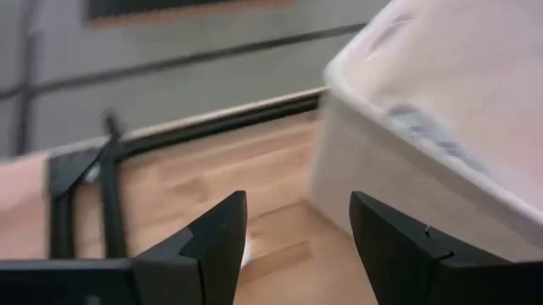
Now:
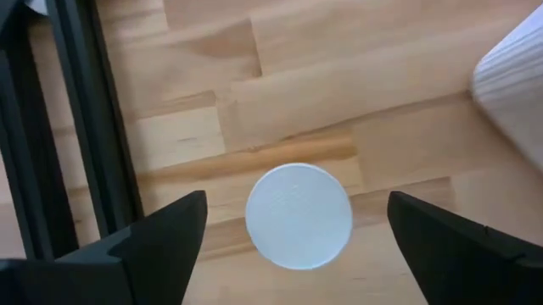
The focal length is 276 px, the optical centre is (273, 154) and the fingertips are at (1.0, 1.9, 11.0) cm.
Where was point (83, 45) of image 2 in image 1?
[112, 192]
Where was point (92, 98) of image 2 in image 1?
[113, 219]
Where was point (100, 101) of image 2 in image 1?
[118, 220]
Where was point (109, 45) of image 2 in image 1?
[125, 192]
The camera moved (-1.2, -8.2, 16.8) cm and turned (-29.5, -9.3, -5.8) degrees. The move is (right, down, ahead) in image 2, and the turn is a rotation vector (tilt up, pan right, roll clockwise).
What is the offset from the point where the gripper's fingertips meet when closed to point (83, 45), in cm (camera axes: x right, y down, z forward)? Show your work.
Match in image 1: (112, 192)
Lens distortion: small
Without the rotation = (112, 192) rotated by (29.5, 9.3, 5.8) degrees = (163, 32)
Shift in x = 163 − 83 = 80 px
Pixels from centre = 163 − 273 = -110 px
Depth = (focal length × move right − pixels from centre × move ahead) ÷ shift = (276 × (-1.2) − (-110) × 16.8) ÷ 80 = (-331.2 − (-1848)) ÷ 80 = 1516.8 ÷ 80 = 19.0 cm
Right of the camera ≈ -13.3 cm
Down from the camera ≈ -7.7 cm
From the fingertips = (right, down, depth) − fingertips = (-13.3, -7.7, 19.0) − (1.0, 1.9, 11.0) = (-14.3, -9.6, 8.0) cm
If I closed now, would that point be between the fingertips? no
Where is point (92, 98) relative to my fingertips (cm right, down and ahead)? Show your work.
Match in image 1: (113, 219)
Lens distortion: small
Without the rotation = (113, 219) rotated by (29.5, 9.3, 5.8) degrees = (167, 60)
Shift in x = 167 − 92 = 75 px
Pixels from centre = 167 − 273 = -106 px
Depth = (focal length × move right − pixels from centre × move ahead) ÷ shift = (276 × (-1.2) − (-106) × 16.8) ÷ 75 = (-331.2 − (-1780.8)) ÷ 75 = 1449.6 ÷ 75 = 19.3 cm
Right of the camera ≈ -12.9 cm
Down from the camera ≈ -4.0 cm
From the fingertips = (right, down, depth) − fingertips = (-12.9, -4.0, 19.3) − (1.0, 1.9, 11.0) = (-13.9, -5.9, 8.3) cm
If I closed now, would that point be between the fingertips? no
